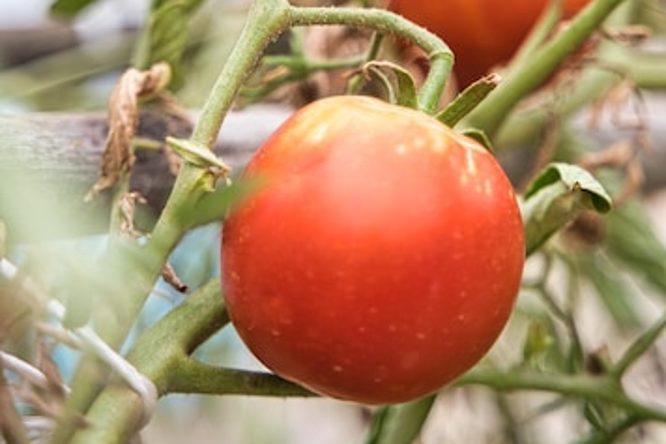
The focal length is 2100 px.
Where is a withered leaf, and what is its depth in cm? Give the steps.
Location: (126, 120)
Endpoints: (90, 199), (154, 64)
Size in the image = sqrt((154 - 90)^2 + (199 - 64)^2) = 149 px
Physical size ≈ 3.3 cm
Distance from the camera = focal length * physical size / size in the image = 2100 * 3.3 / 149 = 46.5 cm
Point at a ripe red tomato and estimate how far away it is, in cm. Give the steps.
Location: (371, 253)
Endpoints: (352, 399), (390, 107)
Size in the image = sqrt((390 - 352)^2 + (399 - 107)^2) = 294 px
Physical size ≈ 5.8 cm
Distance from the camera = focal length * physical size / size in the image = 2100 * 5.8 / 294 = 41.4 cm
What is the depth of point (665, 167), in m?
0.706
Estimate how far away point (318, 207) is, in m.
0.413
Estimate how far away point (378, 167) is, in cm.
41.4
